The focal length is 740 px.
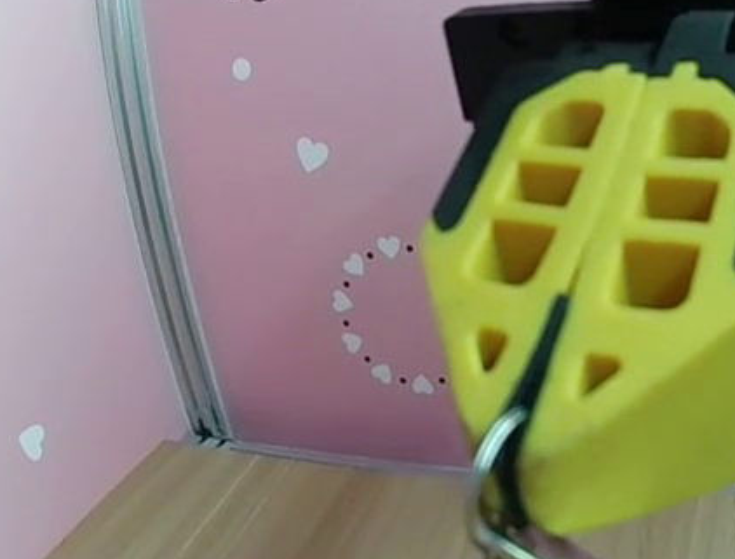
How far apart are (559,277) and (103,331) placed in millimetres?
760

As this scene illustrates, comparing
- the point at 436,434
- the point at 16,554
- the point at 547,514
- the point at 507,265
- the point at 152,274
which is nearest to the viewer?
the point at 547,514

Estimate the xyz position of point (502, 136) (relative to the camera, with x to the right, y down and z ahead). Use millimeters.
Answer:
(21, -22, 112)

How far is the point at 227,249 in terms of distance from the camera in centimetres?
81.5

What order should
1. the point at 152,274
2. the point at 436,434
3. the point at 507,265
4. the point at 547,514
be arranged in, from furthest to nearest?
the point at 152,274, the point at 436,434, the point at 507,265, the point at 547,514

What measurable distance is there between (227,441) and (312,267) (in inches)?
11.16

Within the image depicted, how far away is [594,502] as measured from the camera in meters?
0.08

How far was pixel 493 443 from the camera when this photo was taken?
0.267 ft

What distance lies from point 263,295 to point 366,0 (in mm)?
340

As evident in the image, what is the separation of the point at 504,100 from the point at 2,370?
2.173 feet

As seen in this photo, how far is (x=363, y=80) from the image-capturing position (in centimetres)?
67.5

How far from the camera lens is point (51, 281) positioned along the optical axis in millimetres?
709

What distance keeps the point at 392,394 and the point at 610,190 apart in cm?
70.6

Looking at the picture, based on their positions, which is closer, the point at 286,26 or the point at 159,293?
the point at 286,26

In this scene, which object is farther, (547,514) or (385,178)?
(385,178)

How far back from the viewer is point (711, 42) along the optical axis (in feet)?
0.34

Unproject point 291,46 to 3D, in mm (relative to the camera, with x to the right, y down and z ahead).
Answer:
(-80, -227, 694)

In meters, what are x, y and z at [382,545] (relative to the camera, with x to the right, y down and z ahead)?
(0.007, 0.231, 0.610)

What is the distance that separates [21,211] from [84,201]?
0.300ft

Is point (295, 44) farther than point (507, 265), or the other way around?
point (295, 44)

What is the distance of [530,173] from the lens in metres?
0.11

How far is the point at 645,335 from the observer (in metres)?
0.08

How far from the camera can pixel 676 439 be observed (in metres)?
0.08
